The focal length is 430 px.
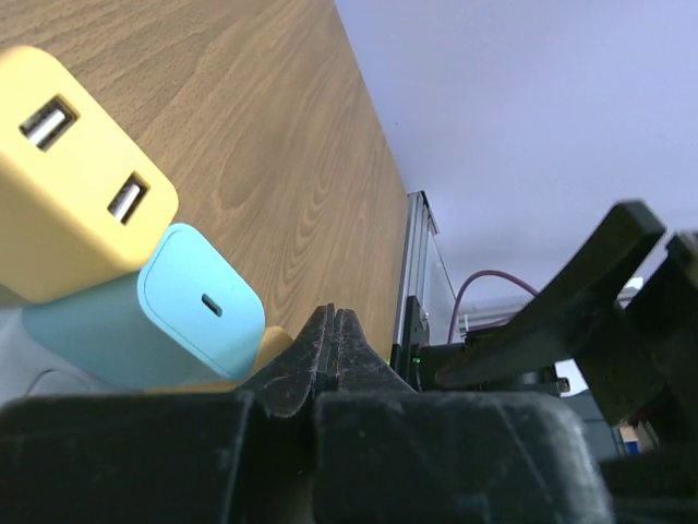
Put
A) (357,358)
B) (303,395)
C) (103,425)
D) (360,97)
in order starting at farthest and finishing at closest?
1. (360,97)
2. (357,358)
3. (303,395)
4. (103,425)

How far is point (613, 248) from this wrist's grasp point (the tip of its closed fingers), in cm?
11.1

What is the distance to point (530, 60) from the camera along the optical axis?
0.53m

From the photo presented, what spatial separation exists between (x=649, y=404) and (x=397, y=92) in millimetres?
500

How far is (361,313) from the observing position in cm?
39.3

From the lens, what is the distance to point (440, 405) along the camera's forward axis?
34mm

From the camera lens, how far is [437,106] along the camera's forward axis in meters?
0.58

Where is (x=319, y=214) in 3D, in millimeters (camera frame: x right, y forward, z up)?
(-27, 346, 43)

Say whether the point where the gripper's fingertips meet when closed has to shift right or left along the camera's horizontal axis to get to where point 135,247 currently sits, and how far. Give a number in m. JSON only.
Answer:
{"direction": "left", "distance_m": 0.037}

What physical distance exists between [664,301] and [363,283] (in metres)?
0.27

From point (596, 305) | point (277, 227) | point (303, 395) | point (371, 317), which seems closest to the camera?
point (303, 395)

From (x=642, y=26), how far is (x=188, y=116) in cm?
53.3

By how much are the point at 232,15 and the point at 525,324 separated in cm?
26.0

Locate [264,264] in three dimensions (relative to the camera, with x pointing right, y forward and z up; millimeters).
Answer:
(-53, 261, 2)

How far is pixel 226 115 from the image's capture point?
0.25 metres

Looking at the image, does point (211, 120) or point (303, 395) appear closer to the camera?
point (303, 395)

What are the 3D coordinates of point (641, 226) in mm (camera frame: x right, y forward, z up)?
(106, 154, 15)

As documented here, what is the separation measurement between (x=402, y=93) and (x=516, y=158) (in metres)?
0.20

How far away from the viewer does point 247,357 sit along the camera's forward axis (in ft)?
0.38

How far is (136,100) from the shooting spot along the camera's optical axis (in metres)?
0.19

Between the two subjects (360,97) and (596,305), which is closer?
(596,305)

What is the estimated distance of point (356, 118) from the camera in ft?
1.57

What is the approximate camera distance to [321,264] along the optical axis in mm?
332

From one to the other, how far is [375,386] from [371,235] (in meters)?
0.38

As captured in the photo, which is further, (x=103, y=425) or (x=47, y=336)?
(x=47, y=336)

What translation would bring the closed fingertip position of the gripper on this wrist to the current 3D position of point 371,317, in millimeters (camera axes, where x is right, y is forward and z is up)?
(25, 266, -31)

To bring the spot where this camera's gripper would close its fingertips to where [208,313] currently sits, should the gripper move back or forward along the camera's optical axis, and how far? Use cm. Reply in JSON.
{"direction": "back", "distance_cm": 4.5}
